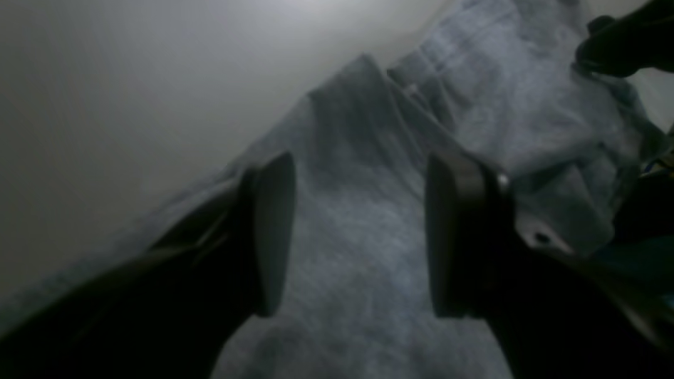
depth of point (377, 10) about 26.2 centimetres
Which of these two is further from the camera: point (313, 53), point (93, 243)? point (313, 53)
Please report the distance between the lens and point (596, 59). about 27.9 centimetres
